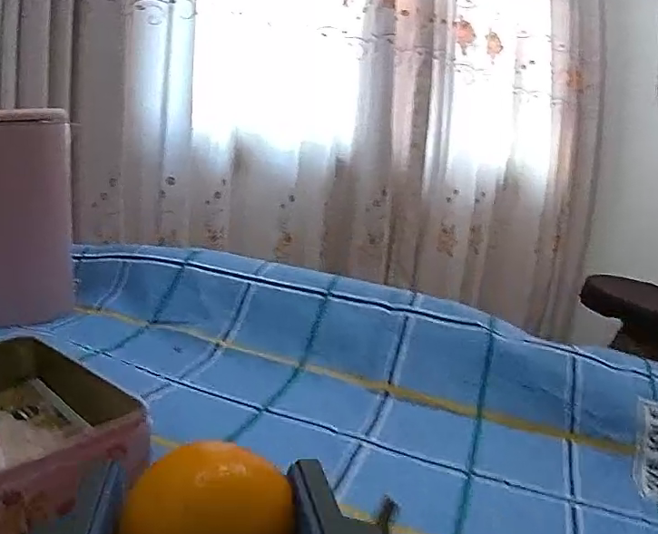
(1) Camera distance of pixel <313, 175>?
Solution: 145.9 centimetres
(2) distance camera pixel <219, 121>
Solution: 125.9 centimetres
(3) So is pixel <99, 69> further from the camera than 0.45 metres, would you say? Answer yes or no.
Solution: yes
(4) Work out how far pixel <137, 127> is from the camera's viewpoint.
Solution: 112.3 centimetres
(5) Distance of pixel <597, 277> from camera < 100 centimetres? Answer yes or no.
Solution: no
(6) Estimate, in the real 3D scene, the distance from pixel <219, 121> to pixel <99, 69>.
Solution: 31.2 centimetres
